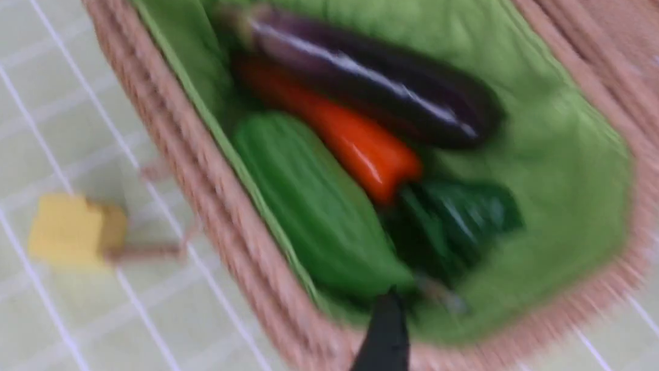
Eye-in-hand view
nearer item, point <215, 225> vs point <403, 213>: point <215, 225>
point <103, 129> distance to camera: 34.5 cm
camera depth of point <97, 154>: 33.9 cm
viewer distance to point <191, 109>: 21.4 cm
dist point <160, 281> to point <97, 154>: 9.0 cm
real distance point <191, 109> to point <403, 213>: 11.3 cm
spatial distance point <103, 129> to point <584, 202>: 27.5 cm
